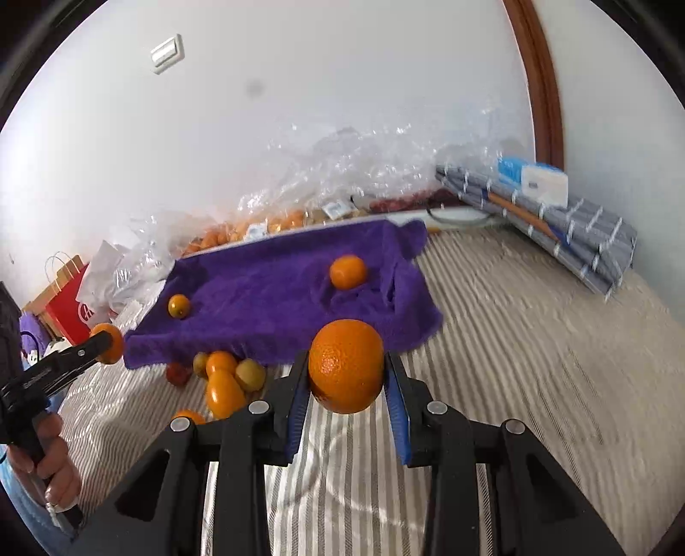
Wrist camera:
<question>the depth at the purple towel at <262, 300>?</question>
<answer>The depth is 30.7 centimetres.</answer>
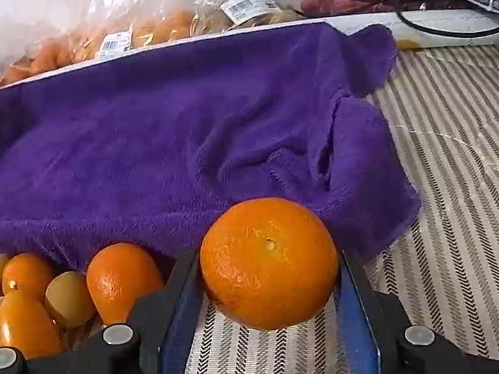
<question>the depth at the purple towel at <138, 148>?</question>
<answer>The depth is 26.9 centimetres.</answer>
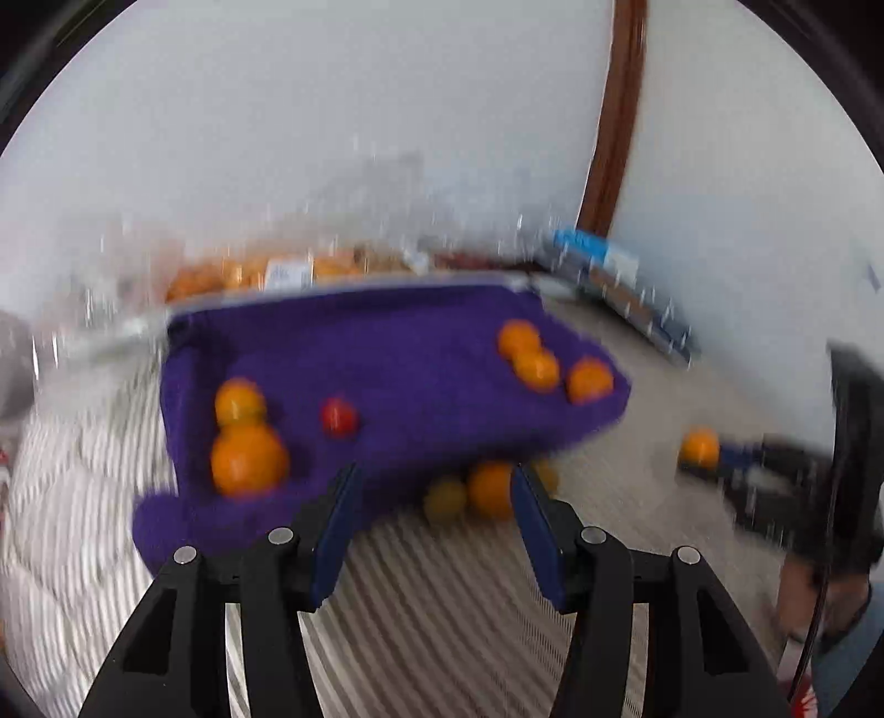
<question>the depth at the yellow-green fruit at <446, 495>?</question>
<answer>The depth is 17.2 centimetres.</answer>
